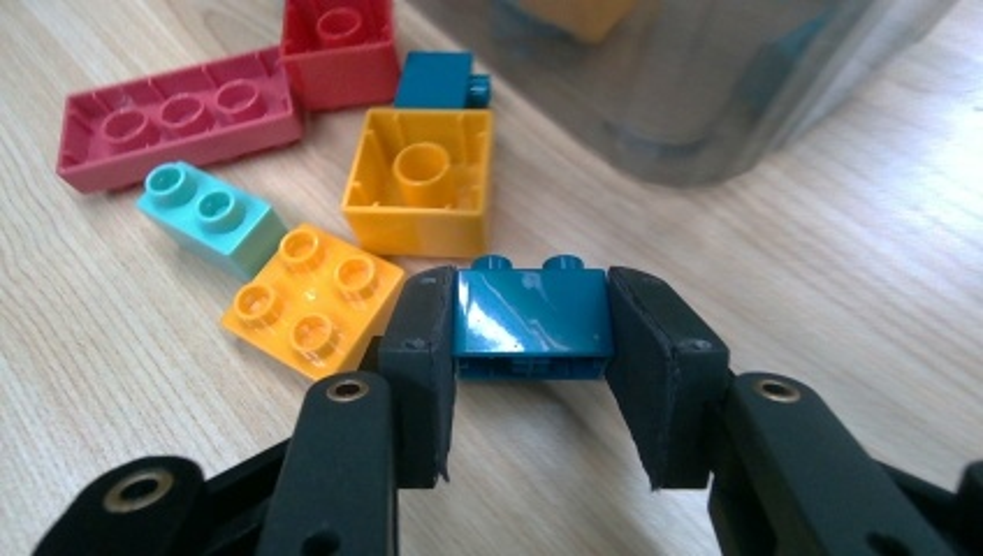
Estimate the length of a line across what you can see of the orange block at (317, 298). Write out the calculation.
Actual span ≈ 3.0 cm
Endpoints: (281, 359), (349, 246)
Span in the image = √((349 - 281)² + (359 - 246)²) = 132 px
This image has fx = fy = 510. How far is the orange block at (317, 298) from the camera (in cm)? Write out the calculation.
Depth = focal length × actual span / span in the image = 510 × 3.0 / 132 = 11.6 cm
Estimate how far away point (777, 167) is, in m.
0.139
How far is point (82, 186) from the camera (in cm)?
13.6
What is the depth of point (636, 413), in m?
0.080
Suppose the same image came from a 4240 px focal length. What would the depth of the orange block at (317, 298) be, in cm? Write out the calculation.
Depth = focal length × actual span / span in the image = 4240 × 3.0 / 132 = 96.4 cm
